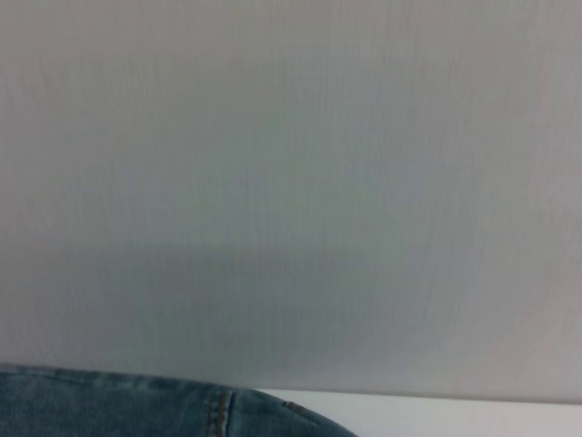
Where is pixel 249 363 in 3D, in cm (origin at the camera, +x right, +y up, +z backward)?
(-2.9, -8.6, -33.2)

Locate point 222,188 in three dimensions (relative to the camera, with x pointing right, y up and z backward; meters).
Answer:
(-0.033, 0.014, -0.239)

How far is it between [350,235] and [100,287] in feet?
0.436

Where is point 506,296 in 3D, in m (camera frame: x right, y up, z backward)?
(0.107, -0.039, -0.284)

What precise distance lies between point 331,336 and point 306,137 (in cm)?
13.7

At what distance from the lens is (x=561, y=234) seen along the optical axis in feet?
0.812

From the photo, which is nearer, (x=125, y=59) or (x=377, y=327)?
(x=125, y=59)

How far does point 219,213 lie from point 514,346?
187 mm

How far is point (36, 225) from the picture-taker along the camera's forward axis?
0.258 metres

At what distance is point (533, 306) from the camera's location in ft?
0.948

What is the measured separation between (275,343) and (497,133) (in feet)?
0.570

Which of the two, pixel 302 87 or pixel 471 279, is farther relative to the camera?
pixel 471 279

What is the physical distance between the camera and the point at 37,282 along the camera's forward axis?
28.5 centimetres

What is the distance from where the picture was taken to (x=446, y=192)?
233mm

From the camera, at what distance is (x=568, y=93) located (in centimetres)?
19.5

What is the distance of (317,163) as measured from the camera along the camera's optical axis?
0.740 feet

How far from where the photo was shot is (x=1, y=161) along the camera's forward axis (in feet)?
0.761

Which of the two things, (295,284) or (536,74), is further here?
(295,284)

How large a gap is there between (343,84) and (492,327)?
0.176 m

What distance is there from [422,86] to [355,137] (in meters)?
0.032

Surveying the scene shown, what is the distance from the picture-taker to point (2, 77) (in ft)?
0.664
